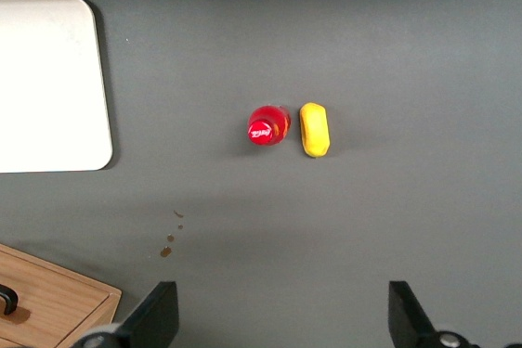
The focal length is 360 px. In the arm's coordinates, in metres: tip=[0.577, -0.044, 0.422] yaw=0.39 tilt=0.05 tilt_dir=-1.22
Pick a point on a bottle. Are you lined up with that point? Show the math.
Bottle: at (269, 122)
Spot straight below the gripper: (297, 150)
Offset right in the picture ≈ -0.026 m
Offset up in the picture ≈ 0.056 m
Picture right, in the arm's axes = (cos(yaw), sin(yaw)) = (cos(0.39), sin(0.39)) = (0.925, 0.380)
Picture up, in the arm's axes = (-sin(yaw), cos(yaw)) = (-0.380, 0.925)
Move = offset right · picture right + offset up · picture up = -0.026 · (0.925, 0.380) + 0.056 · (-0.380, 0.925) = (-0.045, 0.042) m
Goal = tip + move = (0.577, -0.044) + (-0.045, 0.042) = (0.532, -0.002) m
Distance to move = √((-0.045)² + 0.042²) = 0.062 m
Lined up (within 0.02 m)? 0.062 ≥ 0.02, so no
